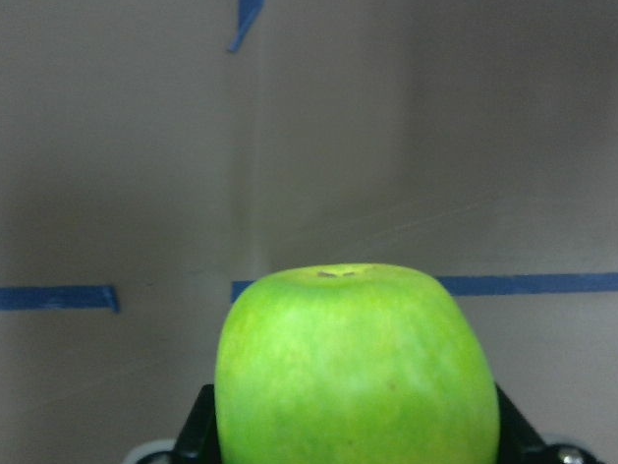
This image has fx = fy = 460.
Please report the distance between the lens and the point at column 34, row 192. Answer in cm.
18.0 centimeters.

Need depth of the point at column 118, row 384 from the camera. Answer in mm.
201 millimeters.

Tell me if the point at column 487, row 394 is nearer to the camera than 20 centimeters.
Yep.

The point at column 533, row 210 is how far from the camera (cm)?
21.4 centimeters.

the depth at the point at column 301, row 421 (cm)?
12.8 centimeters.

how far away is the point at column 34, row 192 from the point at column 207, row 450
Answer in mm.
123 millimeters.

